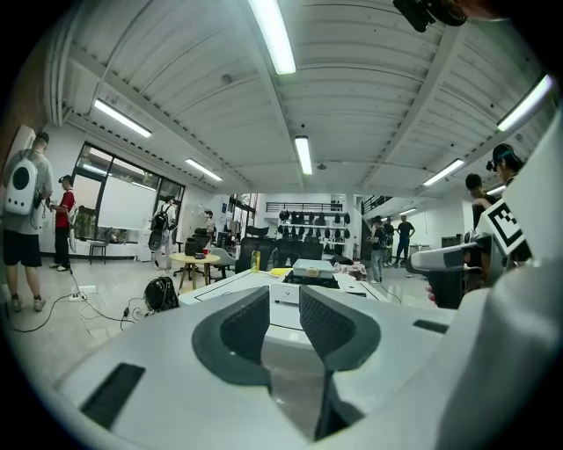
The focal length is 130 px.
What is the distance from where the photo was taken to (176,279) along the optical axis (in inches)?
82.02

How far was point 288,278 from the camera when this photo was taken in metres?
0.486

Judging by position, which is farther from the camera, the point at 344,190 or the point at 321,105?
the point at 344,190

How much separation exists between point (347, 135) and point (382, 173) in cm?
166.0

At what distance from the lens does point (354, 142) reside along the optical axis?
6.835 feet

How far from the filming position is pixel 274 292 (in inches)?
17.55

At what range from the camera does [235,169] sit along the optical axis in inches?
132.86

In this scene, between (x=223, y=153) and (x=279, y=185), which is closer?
(x=223, y=153)

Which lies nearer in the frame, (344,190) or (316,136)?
(316,136)

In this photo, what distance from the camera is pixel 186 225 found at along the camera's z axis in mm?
3613

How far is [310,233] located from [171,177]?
14.645ft

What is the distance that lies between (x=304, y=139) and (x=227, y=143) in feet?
5.414

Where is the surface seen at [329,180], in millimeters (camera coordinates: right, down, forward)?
(1404, -1269, 3760)

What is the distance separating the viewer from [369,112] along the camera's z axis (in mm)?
1351

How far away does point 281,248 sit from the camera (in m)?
2.519

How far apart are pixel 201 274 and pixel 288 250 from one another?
2.047 m

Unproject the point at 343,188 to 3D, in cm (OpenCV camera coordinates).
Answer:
(188.8, -106.7, 384.1)

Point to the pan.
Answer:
(312, 266)
